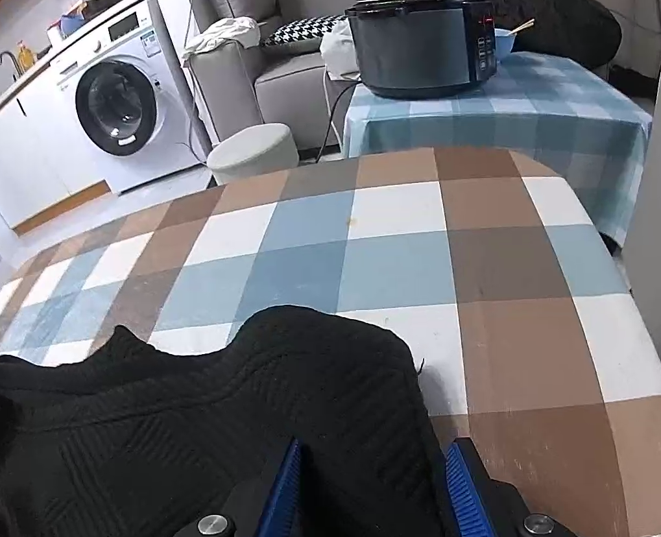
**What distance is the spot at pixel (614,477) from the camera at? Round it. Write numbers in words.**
Eleven centimetres

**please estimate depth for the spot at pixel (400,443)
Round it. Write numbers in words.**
Thirteen centimetres

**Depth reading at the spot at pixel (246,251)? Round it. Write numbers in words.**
Twenty-nine centimetres

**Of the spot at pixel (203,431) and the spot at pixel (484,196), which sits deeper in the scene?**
The spot at pixel (484,196)

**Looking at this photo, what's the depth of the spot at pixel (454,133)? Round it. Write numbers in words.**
Sixty-seven centimetres

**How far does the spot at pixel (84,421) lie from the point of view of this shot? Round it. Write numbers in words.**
Nineteen centimetres

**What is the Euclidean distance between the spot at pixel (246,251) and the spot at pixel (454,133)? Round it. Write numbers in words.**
Fifty-three centimetres

